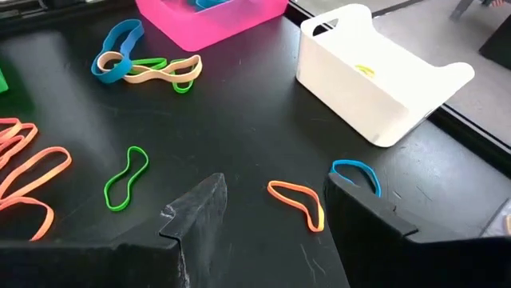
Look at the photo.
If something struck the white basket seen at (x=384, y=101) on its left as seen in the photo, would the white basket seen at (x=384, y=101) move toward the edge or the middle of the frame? The edge.
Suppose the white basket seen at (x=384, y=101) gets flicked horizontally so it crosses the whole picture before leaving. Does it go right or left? Left.
